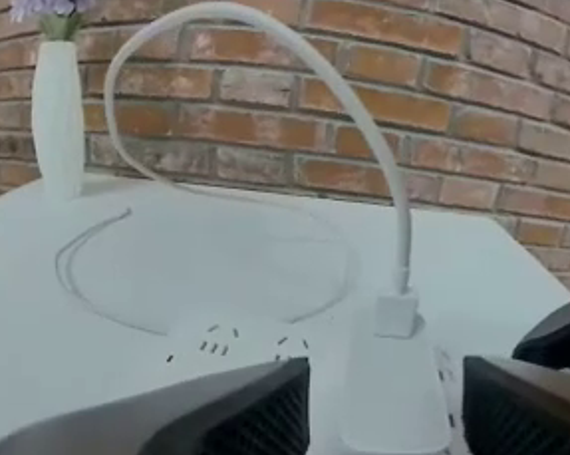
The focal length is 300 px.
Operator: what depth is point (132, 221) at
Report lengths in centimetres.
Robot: Estimated at 38.7 cm.
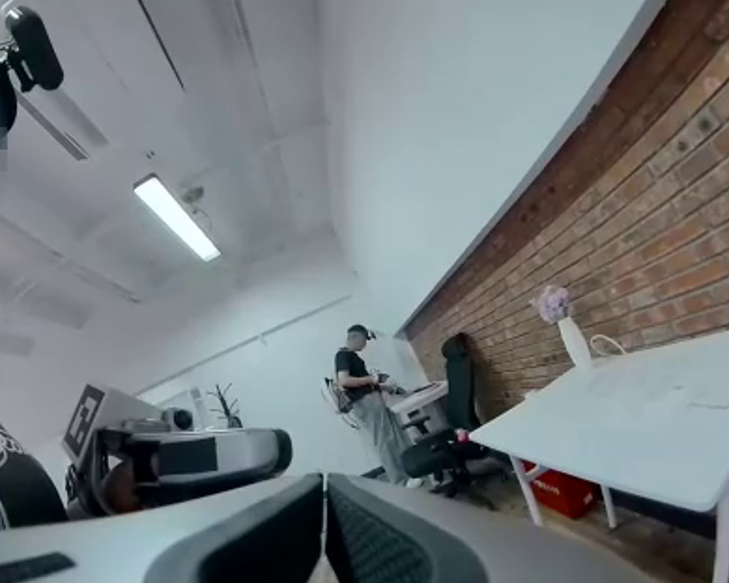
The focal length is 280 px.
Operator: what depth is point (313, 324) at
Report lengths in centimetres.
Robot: Estimated at 340.9 cm.
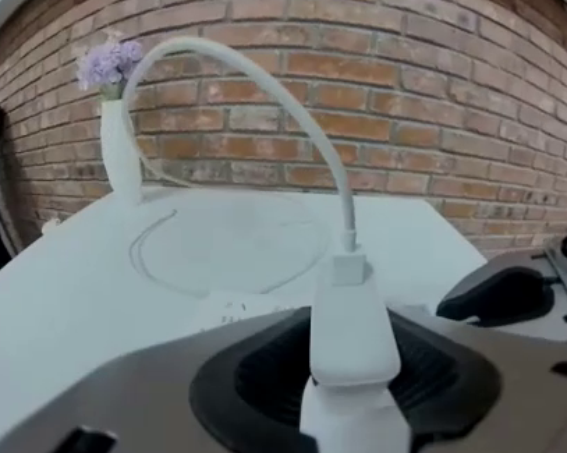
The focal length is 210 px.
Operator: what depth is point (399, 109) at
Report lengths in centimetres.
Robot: Estimated at 36.2 cm.
